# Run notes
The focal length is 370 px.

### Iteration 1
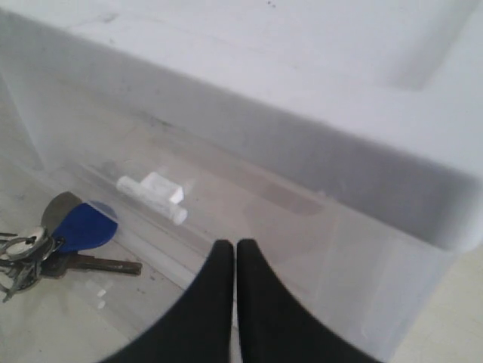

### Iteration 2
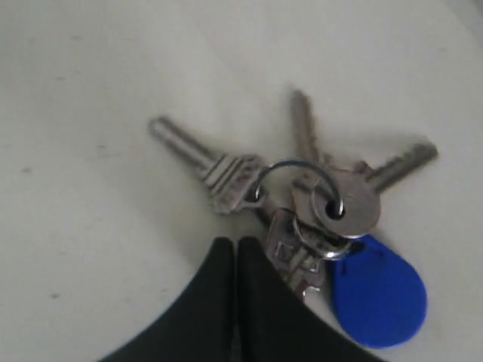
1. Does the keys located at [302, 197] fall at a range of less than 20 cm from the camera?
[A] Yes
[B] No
A
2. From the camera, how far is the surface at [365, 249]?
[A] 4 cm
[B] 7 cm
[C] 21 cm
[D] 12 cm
D
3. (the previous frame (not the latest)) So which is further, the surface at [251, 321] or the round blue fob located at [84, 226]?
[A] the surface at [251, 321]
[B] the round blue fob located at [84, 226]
B
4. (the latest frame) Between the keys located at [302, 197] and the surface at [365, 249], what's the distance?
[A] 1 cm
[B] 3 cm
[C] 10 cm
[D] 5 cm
B
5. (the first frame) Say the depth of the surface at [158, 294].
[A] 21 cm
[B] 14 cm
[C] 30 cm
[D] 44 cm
C
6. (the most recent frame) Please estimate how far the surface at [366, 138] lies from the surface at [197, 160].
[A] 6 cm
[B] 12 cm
A
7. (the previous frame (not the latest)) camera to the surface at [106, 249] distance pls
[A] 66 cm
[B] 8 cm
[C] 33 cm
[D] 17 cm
C
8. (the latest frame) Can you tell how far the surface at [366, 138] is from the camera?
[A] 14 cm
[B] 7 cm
A
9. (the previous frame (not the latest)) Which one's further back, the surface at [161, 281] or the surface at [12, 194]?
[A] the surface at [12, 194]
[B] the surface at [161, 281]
A
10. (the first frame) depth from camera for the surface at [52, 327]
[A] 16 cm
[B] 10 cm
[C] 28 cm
C
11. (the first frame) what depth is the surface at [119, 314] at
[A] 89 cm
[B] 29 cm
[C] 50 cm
B
